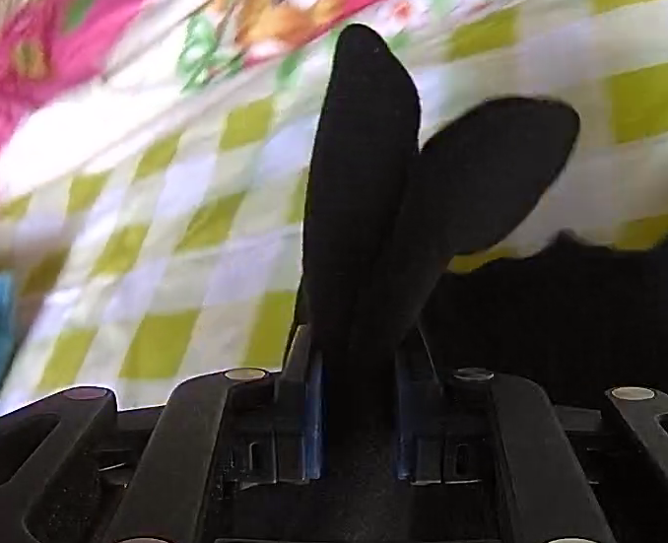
1. The surface at column 26, row 68 is how far from the camera?
95.9 cm
2. How far is the surface at column 413, row 229 from me, looking through this camera?
13.5 cm
3. is the camera less than 100 cm away from the surface at column 104, row 158
Return a boolean.
true
4. Depth reading at the surface at column 307, row 42?
60.9 cm
5. How far do you reckon the surface at column 24, row 28 is from the surface at column 413, row 229?
105.2 cm
6. Of the surface at column 72, row 444 and the surface at column 472, row 89, which has the smaller depth?
the surface at column 72, row 444
7. The surface at column 72, row 444 and the surface at column 26, row 68: distance?
101.7 cm
